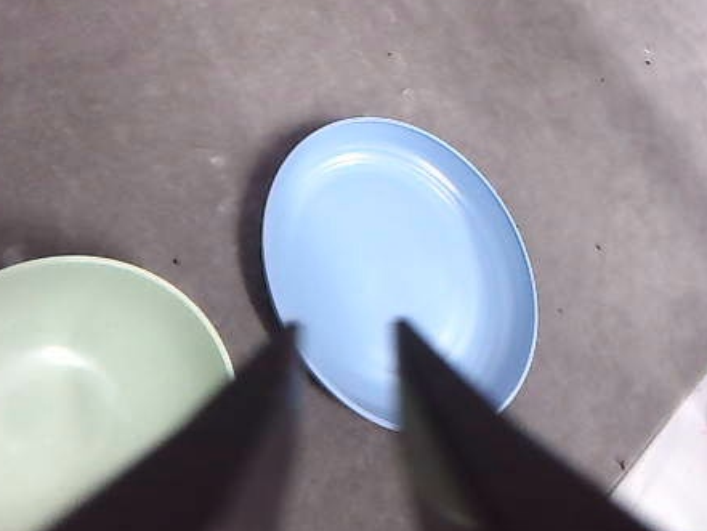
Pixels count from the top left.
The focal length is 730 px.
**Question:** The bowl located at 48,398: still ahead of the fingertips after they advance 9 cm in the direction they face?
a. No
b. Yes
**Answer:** b

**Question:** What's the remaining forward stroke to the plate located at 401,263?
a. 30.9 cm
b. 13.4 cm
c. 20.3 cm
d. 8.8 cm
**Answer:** a

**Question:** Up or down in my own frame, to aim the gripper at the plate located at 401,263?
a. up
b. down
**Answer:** b

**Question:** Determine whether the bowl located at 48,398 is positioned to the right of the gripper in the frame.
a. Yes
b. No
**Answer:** b

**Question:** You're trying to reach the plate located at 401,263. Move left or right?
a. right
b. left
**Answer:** a

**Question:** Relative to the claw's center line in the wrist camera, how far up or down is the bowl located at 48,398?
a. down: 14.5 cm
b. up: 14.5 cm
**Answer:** a

